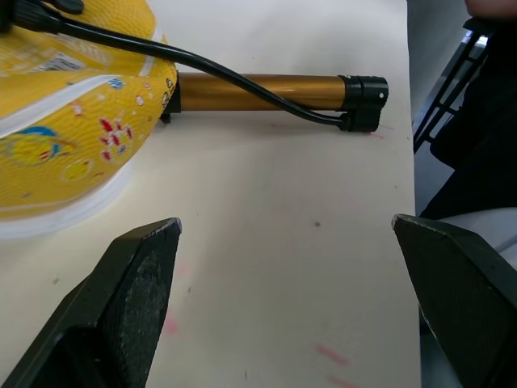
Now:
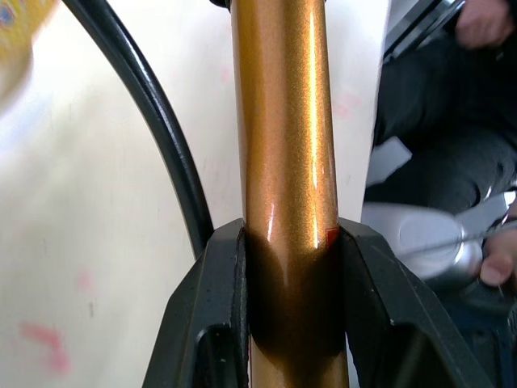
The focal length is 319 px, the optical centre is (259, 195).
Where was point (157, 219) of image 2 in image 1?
[223, 213]
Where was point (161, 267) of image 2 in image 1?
[228, 245]
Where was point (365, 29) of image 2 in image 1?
[385, 69]
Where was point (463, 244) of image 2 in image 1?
out of view
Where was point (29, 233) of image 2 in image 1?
[135, 225]
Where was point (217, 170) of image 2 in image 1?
[266, 178]
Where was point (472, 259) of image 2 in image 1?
out of view
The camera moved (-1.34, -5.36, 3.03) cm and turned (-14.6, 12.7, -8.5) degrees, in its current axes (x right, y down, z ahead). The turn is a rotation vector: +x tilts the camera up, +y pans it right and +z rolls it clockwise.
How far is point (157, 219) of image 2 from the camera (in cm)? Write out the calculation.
In image 1: (223, 213)
Lens distortion: small
Corrected for the turn = (223, 213) rotated by (14.6, -12.7, 8.5) degrees = (150, 118)
Disparity in y = 118 − 219 = -101 px
Pixels from centre = 118 − 195 = -77 px
Depth = (focal length × move down − pixels from centre × move ahead) / disparity = (319 × (-5.36) − (-77) × 3.03) / (-101) = (-1709.84 − (-233.31)) / (-101) = -1476.53 / (-101) = 14.6 cm
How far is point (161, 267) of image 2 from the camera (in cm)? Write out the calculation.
In image 1: (228, 245)
Lens distortion: small
Corrected for the turn = (228, 245) rotated by (14.6, -12.7, 8.5) degrees = (153, 153)
Disparity in y = 153 − 267 = -114 px
Pixels from centre = 153 − 195 = -42 px
Depth = (focal length × move down − pixels from centre × move ahead) / disparity = (319 × (-5.36) − (-42) × 3.03) / (-114) = (-1709.84 − (-127.26)) / (-114) = -1582.58 / (-114) = 13.9 cm
